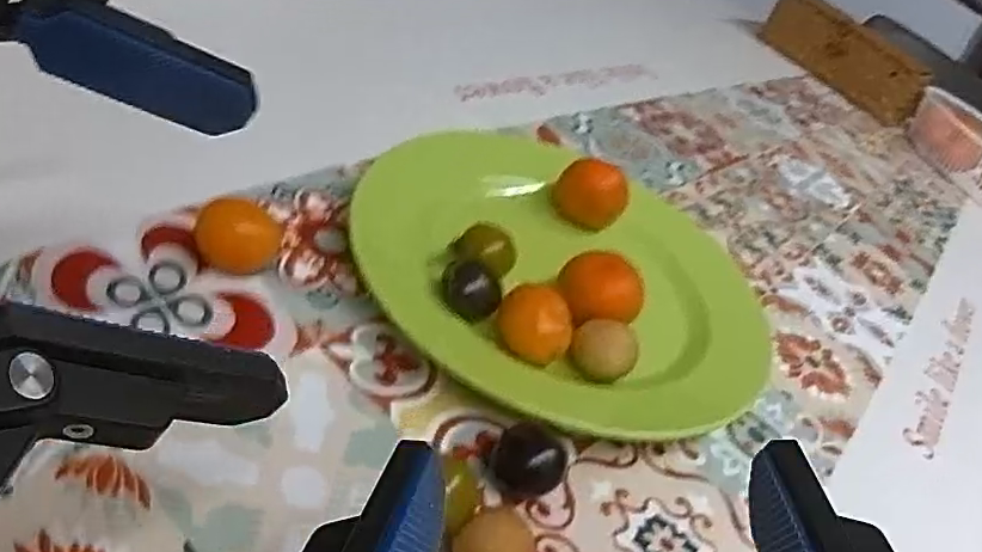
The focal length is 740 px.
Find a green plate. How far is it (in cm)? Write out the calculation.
Position in the image: (703, 332)
Edge pixels: (359, 184), (758, 394)
Size in the image = √((758 - 359)² + (394 - 184)²) = 451 px
Actual size ≈ 21.5 cm
Depth = focal length × actual size / size in the image = 740 × 21.5 / 451 = 35.3 cm
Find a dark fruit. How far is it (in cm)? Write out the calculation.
Position in the image: (529, 461)
Edge pixels: (495, 446), (563, 480)
Size in the image = √((563 - 495)² + (480 - 446)²) = 76 px
Actual size ≈ 2.7 cm
Depth = focal length × actual size / size in the image = 740 × 2.7 / 76 = 26.3 cm
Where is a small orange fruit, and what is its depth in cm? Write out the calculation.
Position in the image: (536, 327)
Edge pixels: (522, 284), (545, 365)
Size in the image = √((545 - 522)² + (365 - 284)²) = 84 px
Actual size ≈ 3.5 cm
Depth = focal length × actual size / size in the image = 740 × 3.5 / 84 = 30.8 cm
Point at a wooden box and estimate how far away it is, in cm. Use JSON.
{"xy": [809, 30], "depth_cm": 105.3}
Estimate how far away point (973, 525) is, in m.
0.357
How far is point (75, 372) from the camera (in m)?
0.088
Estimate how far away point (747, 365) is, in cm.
35.7
